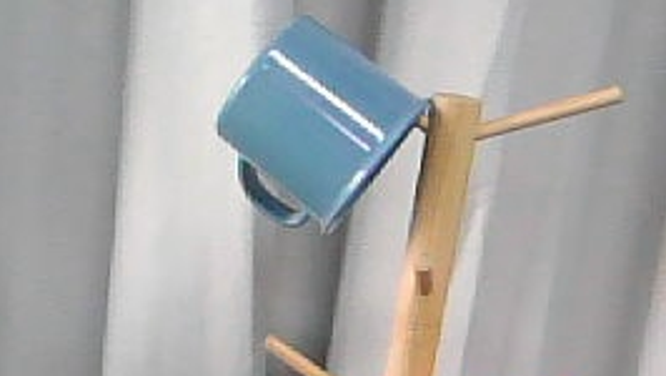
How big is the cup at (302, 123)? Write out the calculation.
Physical span ≈ 6.8 cm
Opposite edges: (243, 78), (372, 177)
Span in the image = √((372 - 243)² + (177 - 78)²) = 163 px
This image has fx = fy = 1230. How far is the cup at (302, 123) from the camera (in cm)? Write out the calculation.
Distance = focal length × physical span / span in the image = 1230 × 6.8 / 163 = 51.3 cm
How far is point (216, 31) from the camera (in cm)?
66.8
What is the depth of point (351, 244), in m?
0.710
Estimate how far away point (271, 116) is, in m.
0.509
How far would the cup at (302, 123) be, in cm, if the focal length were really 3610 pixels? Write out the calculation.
Distance = focal length × physical span / span in the image = 3610 × 6.8 / 163 = 150.6 cm
